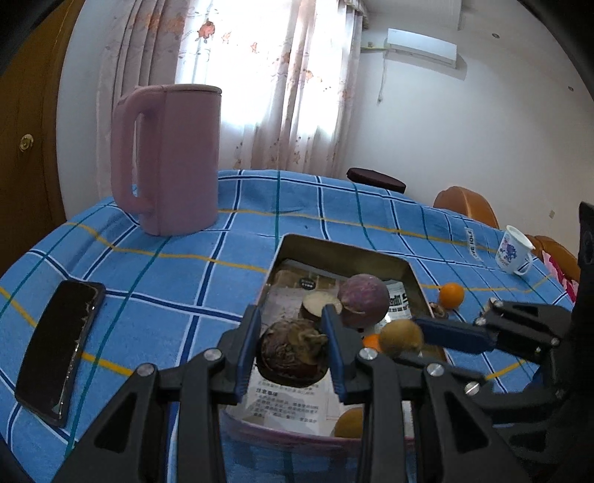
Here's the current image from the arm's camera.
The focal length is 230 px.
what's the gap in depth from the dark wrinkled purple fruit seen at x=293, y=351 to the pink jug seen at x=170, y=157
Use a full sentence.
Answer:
Depth-wise, the pink jug seen at x=170, y=157 exceeds the dark wrinkled purple fruit seen at x=293, y=351 by 0.149 m.
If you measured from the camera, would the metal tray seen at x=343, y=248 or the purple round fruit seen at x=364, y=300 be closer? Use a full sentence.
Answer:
The metal tray seen at x=343, y=248 and the purple round fruit seen at x=364, y=300 differ in depth, and the closer of them is the purple round fruit.
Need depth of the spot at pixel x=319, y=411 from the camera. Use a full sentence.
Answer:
Looking through the camera, the spot at pixel x=319, y=411 is about 0.129 m away.
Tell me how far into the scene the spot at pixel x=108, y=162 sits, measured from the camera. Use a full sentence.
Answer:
The distance between the lens and the spot at pixel x=108, y=162 is 0.533 m.
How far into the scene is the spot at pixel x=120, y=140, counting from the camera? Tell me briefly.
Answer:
The depth of the spot at pixel x=120, y=140 is 0.172 m.
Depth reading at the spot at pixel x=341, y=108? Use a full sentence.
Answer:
Measured from the camera, the spot at pixel x=341, y=108 is 1.911 m away.
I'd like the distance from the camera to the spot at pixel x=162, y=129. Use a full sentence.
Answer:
The range from the camera to the spot at pixel x=162, y=129 is 0.219 m.
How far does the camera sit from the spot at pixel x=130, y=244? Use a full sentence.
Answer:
From the lens, the spot at pixel x=130, y=244 is about 0.256 m away.
